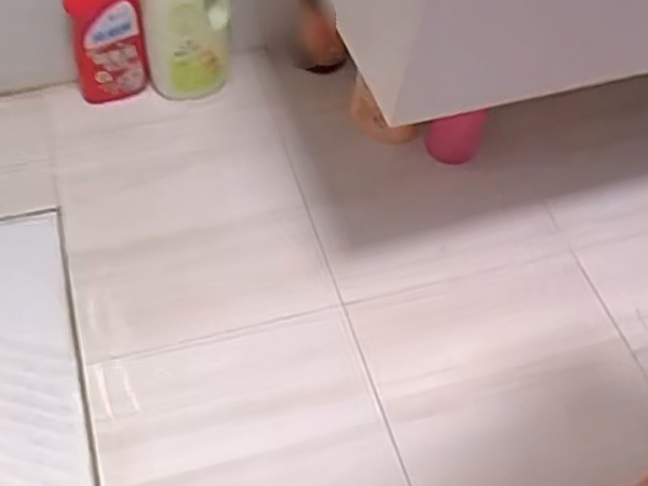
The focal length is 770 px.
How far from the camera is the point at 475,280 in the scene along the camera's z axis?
943 mm

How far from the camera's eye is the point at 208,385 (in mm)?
846

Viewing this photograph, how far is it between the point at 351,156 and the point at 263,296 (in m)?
0.28

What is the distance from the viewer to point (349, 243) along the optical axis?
969mm

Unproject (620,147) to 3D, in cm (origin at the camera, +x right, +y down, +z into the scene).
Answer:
(41.6, -13.4, 110.6)

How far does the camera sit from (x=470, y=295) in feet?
3.06

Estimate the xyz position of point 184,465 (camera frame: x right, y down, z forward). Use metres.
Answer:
(-0.144, 0.229, 0.794)

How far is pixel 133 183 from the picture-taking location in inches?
39.69

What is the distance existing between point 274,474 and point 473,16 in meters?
0.49

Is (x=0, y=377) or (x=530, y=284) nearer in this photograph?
(x=0, y=377)

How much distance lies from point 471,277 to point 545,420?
18.8 cm

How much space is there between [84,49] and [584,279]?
704 millimetres

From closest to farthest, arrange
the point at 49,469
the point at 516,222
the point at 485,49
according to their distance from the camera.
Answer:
the point at 485,49, the point at 49,469, the point at 516,222

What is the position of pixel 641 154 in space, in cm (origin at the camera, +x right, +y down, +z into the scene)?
(44.9, -12.7, 111.7)

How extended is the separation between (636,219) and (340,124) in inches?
16.31

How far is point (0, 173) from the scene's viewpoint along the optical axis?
992 millimetres

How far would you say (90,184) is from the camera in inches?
39.06

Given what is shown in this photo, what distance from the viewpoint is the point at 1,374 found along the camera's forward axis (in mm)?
838

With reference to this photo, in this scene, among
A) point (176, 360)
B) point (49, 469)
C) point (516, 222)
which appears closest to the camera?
point (49, 469)

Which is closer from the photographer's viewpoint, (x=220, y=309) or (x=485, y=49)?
(x=485, y=49)

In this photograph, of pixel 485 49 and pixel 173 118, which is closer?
pixel 485 49

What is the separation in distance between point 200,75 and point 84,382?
44.8cm

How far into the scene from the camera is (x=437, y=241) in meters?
0.98
